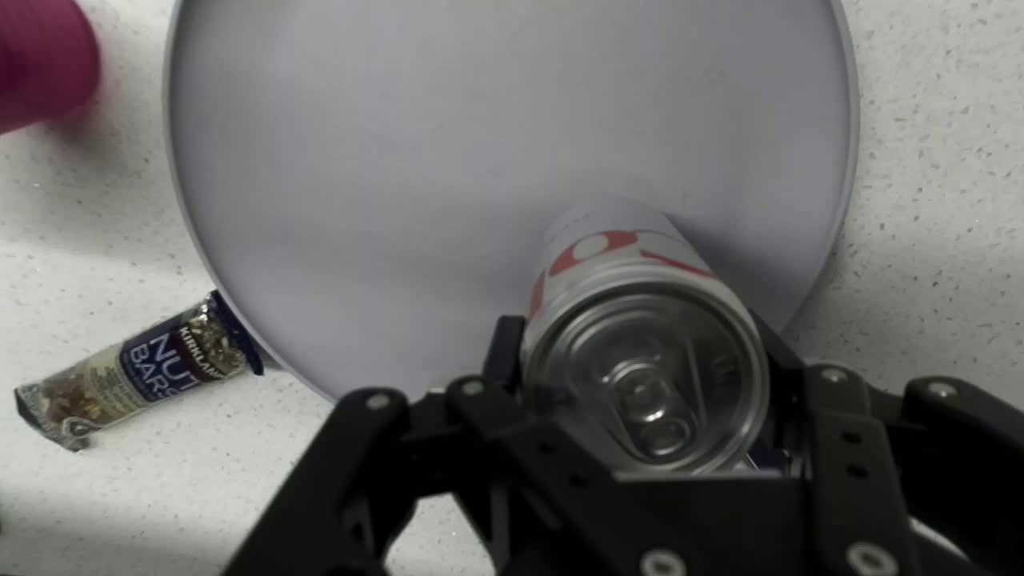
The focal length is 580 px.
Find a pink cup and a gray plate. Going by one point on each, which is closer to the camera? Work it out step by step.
Pink cup: at (48, 38), depth ≈ 21.4 cm
Gray plate: at (396, 129), depth ≈ 23.6 cm
Compare the depths: 21.4 < 23.6
Closer to the camera: pink cup
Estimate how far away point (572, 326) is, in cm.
13.9
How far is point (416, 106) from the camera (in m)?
0.231
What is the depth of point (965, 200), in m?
0.229
